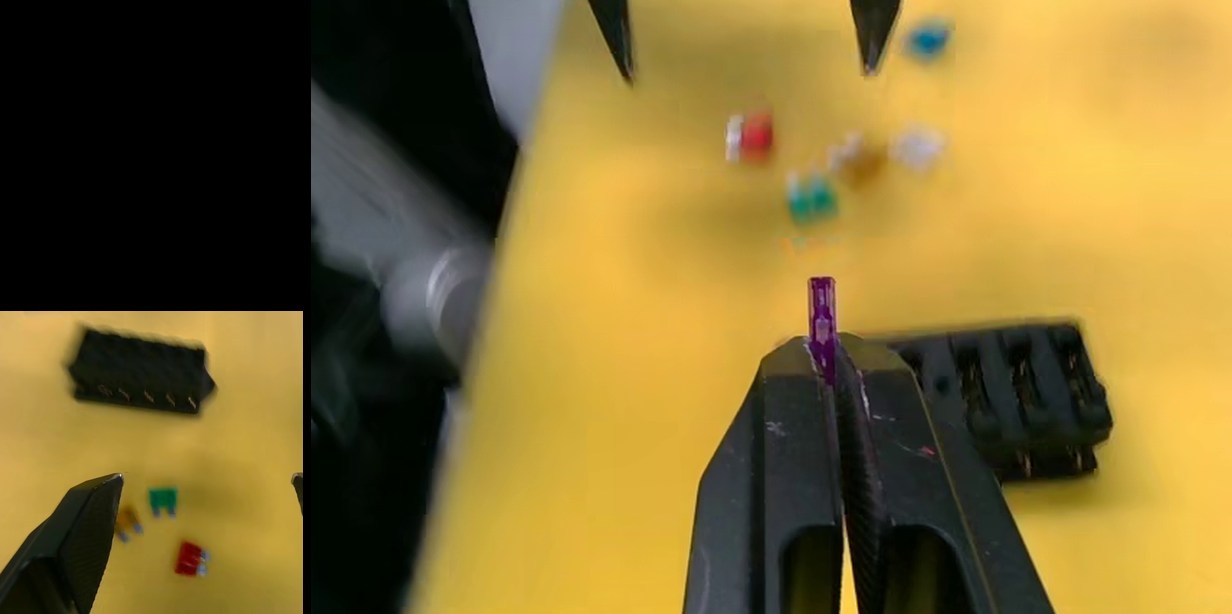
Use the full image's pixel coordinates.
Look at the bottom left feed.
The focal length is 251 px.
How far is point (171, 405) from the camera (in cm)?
18.3
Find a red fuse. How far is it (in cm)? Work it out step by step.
Position in the image: (191, 559)
Edge pixels: (177, 556), (206, 561)
Apparent size = sqrt((206 - 177)^2 + (561 - 556)^2) = 29 px
Physical size ≈ 1.8 cm
Distance = focal length * physical size / apparent size = 251 * 1.8 / 29 = 15.6 cm
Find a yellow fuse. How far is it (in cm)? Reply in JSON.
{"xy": [128, 520], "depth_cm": 15.3}
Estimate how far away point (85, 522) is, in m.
0.067
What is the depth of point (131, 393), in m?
0.176
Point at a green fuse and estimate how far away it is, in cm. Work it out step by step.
Position in the image: (162, 500)
Edge pixels: (149, 502), (177, 502)
Apparent size = 177 - 149 = 28 px
Physical size ≈ 1.8 cm
Distance = focal length * physical size / apparent size = 251 * 1.8 / 28 = 16.1 cm
